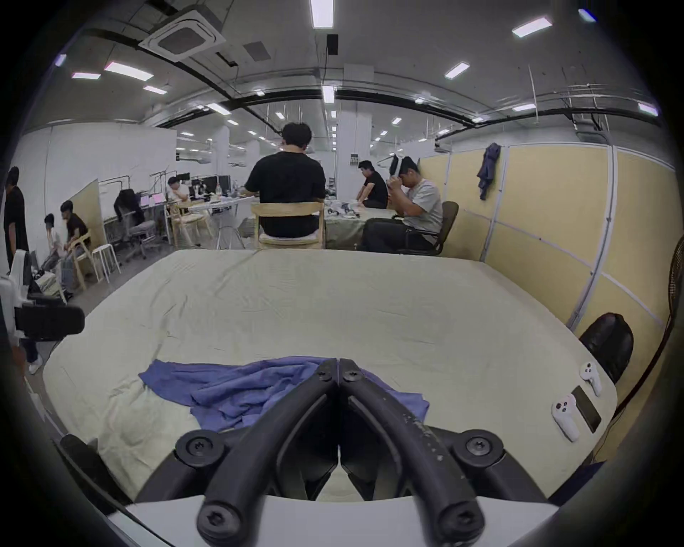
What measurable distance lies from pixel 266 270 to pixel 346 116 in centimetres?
659.1

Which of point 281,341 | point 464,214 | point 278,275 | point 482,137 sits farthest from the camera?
point 482,137

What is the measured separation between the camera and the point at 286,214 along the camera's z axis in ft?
4.10

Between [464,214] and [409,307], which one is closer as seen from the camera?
[409,307]

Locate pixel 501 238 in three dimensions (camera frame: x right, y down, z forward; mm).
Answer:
(1243, -276, 1241)

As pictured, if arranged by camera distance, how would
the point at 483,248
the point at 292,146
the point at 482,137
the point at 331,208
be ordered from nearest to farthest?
the point at 292,146 → the point at 483,248 → the point at 331,208 → the point at 482,137

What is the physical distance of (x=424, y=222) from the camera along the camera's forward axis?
59.01 inches

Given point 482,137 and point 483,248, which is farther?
point 482,137

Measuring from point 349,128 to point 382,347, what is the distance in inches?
267.71

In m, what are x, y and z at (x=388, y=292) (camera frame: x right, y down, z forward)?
(0.163, 0.065, 0.704)

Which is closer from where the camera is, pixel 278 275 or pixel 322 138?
pixel 278 275

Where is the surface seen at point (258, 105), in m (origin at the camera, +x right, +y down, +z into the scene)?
(-2.990, -5.990, 5.110)

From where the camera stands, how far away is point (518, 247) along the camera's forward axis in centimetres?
106.7

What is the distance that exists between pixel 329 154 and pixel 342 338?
8355 millimetres

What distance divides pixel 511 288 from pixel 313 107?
27.136ft

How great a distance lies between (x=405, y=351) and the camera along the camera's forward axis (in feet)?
1.48

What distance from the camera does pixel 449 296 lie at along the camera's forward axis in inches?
26.98

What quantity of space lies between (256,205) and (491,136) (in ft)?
27.42

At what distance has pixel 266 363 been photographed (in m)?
0.40

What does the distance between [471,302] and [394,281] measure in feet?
1.03

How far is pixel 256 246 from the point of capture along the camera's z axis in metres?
1.48

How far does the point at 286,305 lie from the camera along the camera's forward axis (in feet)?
1.98

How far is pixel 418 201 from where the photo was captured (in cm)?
140.4
